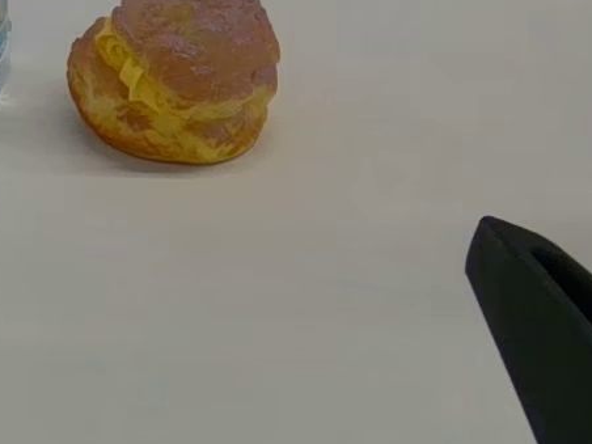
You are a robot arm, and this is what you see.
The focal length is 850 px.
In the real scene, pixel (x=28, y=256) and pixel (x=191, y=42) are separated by nine centimetres, point to point.
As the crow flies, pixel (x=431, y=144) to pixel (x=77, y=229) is fifteen centimetres.
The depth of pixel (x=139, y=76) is thirty centimetres.
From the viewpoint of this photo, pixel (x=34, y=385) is twenty-two centimetres away.
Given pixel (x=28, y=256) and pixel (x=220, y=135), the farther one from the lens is pixel (x=220, y=135).
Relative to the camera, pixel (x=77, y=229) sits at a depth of twenty-eight centimetres.
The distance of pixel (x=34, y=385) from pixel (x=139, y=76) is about twelve centimetres.
